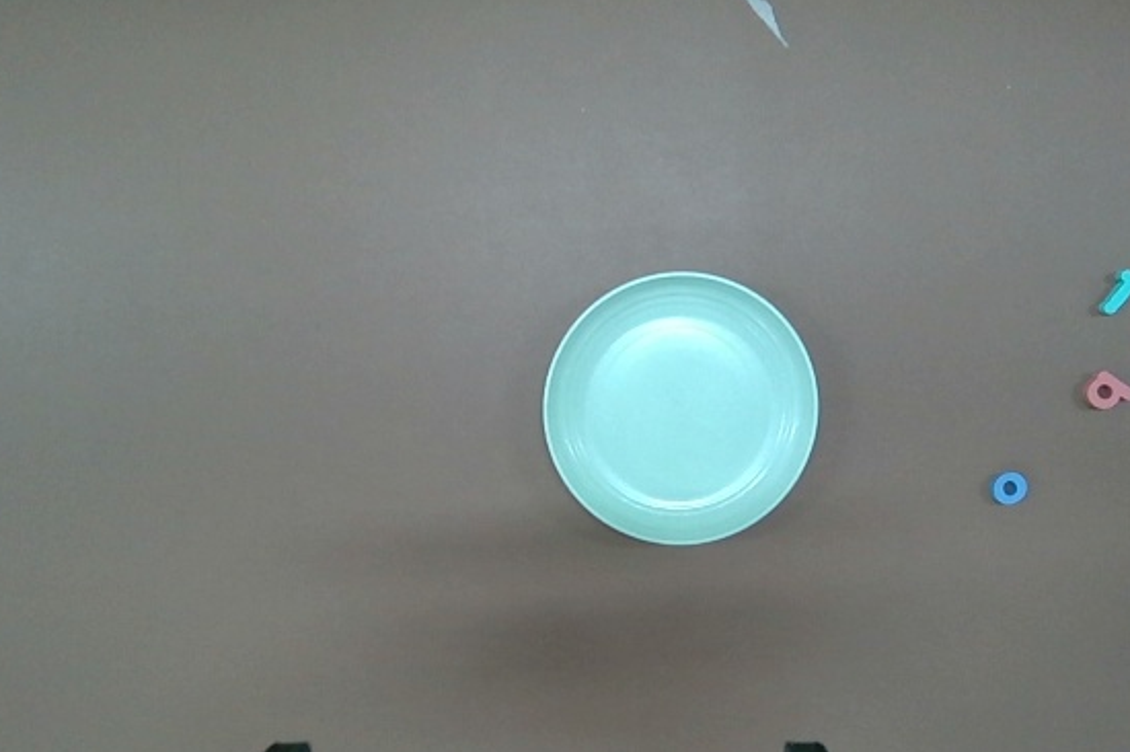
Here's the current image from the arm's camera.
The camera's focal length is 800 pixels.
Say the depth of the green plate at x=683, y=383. about 23.3 in
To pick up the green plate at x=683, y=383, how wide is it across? about 7.7 in
